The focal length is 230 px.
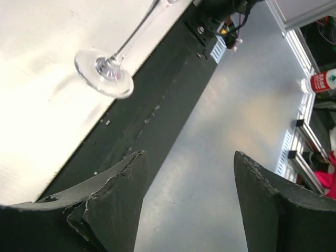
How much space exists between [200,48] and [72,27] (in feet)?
0.823

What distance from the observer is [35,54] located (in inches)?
12.15

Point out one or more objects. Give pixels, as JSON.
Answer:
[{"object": "wine glass", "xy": [104, 73]}]

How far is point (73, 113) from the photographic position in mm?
327

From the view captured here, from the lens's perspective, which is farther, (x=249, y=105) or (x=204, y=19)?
(x=249, y=105)

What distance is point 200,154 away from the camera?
17.88 inches

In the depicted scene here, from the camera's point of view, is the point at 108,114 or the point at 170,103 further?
the point at 170,103

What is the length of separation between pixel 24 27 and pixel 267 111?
0.565 metres

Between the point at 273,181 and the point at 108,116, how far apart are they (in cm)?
30.0

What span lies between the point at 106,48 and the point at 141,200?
29.1 cm

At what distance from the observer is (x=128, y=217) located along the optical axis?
10.9cm

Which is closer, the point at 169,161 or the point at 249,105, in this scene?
the point at 169,161

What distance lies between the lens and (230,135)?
1.689ft

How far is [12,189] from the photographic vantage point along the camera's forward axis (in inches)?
11.05

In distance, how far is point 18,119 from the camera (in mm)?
291

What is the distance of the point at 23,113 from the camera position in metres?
0.295

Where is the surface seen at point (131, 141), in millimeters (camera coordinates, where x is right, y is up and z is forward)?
(-57, -25, 372)

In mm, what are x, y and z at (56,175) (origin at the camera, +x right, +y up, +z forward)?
(-142, -64, 307)
